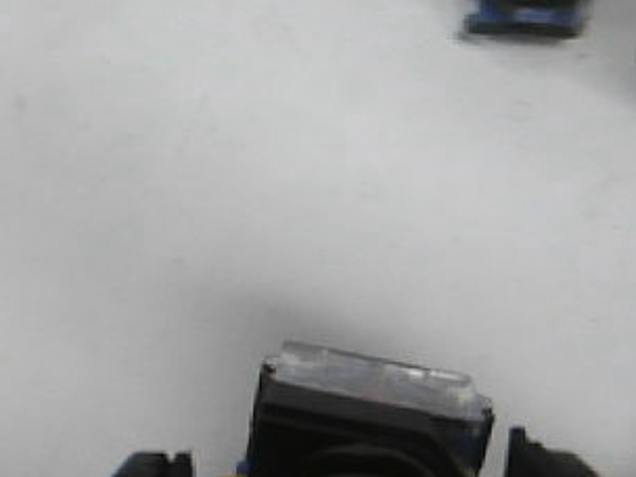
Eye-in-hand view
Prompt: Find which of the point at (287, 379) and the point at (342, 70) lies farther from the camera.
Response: The point at (342, 70)

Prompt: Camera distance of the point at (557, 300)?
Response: 26.1 cm

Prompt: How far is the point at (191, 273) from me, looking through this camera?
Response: 26.3 cm

